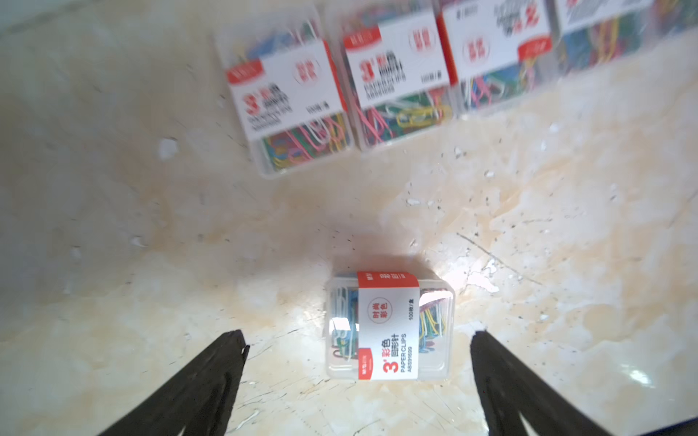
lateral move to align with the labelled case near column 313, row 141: left by 1.9 centimeters
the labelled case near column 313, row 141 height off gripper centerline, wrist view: up by 6.2 centimeters
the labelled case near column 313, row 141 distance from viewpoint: 12.2 centimeters
